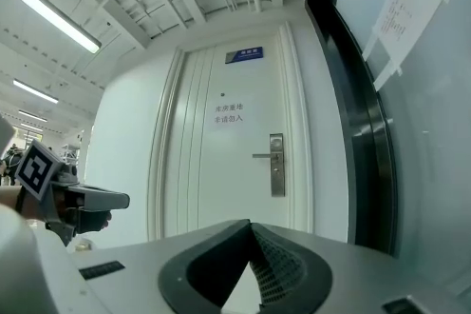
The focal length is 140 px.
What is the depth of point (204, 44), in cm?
105.8
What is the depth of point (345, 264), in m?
0.049
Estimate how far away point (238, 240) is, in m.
0.086
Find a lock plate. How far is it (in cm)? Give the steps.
Position in the image: (277, 165)
Edges: (276, 134), (278, 196)
Apparent span = √((278 - 276)² + (196 - 134)²) = 62 px
Physical span ≈ 33.6 cm
Depth = focal length · physical span / apparent span = 140 · 33.6 / 62 = 75.9 cm
